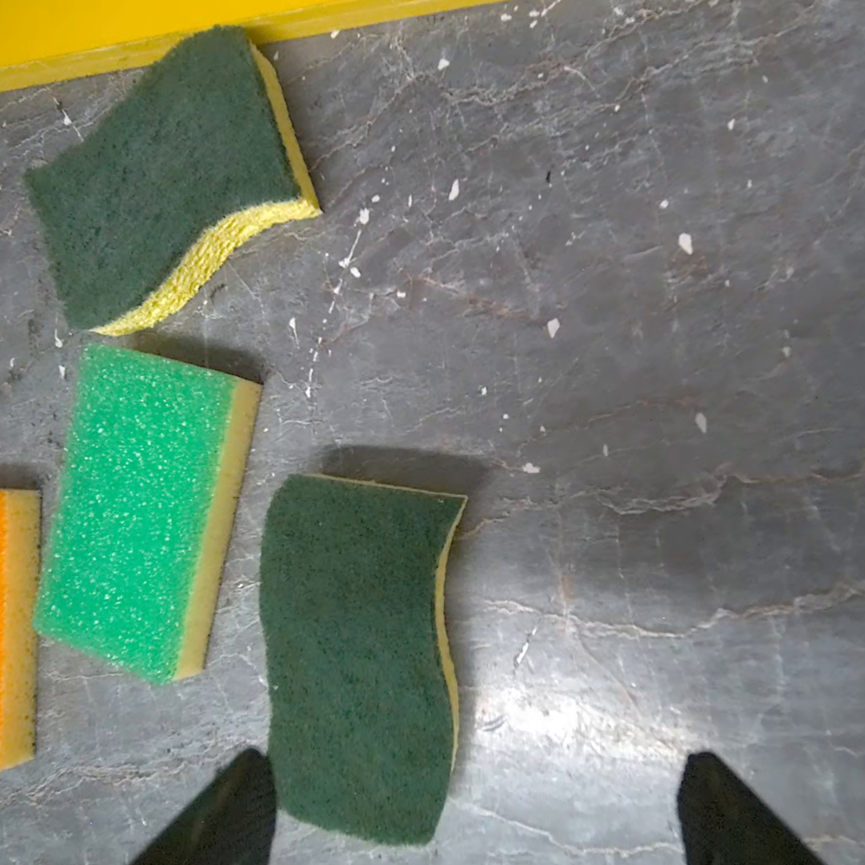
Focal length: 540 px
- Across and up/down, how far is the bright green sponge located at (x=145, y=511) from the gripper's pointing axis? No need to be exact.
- left by 13 centimetres, down by 2 centimetres
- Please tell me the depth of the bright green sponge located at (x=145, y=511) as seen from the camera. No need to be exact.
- 21 centimetres
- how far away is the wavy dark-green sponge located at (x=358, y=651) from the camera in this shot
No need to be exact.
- 18 centimetres
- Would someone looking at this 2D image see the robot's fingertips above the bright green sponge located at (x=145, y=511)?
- no
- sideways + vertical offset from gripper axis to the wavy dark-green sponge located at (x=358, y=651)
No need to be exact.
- left by 4 centimetres, down by 5 centimetres
